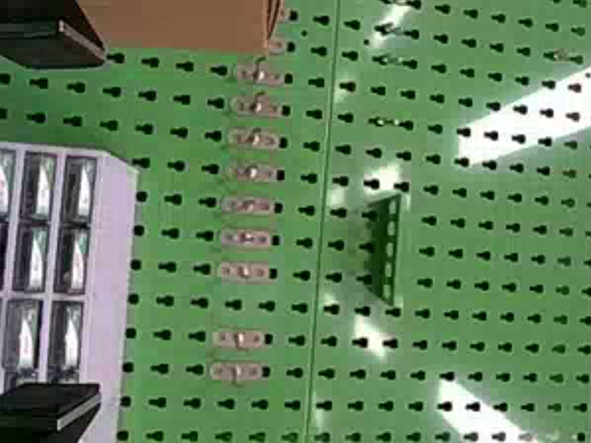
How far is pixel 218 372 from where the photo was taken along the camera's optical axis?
731mm

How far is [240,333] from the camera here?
2.405 feet

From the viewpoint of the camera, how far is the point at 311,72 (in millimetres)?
763

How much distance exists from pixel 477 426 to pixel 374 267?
363mm

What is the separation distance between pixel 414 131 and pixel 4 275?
0.67m

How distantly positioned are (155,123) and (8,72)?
0.802ft

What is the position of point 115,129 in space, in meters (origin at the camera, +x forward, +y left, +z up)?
(0.741, 0.308, 0.158)

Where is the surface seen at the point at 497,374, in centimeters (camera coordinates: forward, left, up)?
(78.9, -38.2, -29.1)

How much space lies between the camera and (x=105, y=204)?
58.1 cm

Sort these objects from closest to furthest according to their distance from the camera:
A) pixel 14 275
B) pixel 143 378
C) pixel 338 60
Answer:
pixel 14 275
pixel 143 378
pixel 338 60

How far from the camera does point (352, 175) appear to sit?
2.514ft

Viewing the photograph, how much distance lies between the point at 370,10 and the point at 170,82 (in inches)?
15.06

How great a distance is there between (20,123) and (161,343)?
42.8cm

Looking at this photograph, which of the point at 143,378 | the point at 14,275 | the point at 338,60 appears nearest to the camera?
the point at 14,275

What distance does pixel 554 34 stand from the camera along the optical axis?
2.682 feet

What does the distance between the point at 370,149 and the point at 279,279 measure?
0.934 feet

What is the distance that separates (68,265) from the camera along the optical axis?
0.55 metres

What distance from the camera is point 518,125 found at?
805 millimetres

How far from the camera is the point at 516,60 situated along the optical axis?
2.650ft

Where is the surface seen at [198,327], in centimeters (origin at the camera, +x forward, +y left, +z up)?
(73.0, 16.4, -18.0)

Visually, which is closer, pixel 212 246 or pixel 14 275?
pixel 14 275

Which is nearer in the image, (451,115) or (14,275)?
(14,275)

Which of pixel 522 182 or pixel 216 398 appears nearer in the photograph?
pixel 216 398
